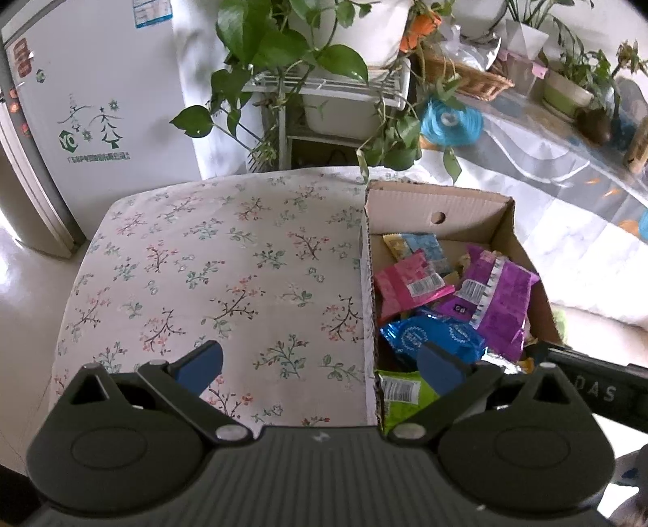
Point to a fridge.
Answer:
(89,101)

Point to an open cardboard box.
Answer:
[408, 202]

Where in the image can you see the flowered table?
[227,260]

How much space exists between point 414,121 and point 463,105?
0.414 feet

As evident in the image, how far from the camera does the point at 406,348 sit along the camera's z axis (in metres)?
0.203

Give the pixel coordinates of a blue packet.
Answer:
[429, 336]

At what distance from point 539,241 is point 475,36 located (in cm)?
51.3

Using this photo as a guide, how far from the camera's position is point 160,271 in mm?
343

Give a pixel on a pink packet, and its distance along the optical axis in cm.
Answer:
[405, 284], 27.3 cm

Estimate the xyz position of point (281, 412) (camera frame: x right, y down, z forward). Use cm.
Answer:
(-3.5, 12.7, 25.0)

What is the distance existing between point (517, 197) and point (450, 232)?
0.263m

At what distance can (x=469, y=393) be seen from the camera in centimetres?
7.2

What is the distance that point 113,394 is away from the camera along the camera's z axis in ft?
0.208

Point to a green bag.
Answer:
[405, 393]

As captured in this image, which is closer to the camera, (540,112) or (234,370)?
(234,370)

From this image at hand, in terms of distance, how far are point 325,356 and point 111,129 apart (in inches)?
20.02

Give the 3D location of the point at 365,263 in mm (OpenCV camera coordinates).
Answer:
(45, -9, 297)

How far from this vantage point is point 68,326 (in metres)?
0.281

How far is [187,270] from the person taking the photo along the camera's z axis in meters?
0.345

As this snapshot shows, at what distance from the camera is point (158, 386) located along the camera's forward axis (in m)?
0.074

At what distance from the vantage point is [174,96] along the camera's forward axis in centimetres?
34.1

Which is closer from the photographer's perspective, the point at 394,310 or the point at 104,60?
the point at 394,310
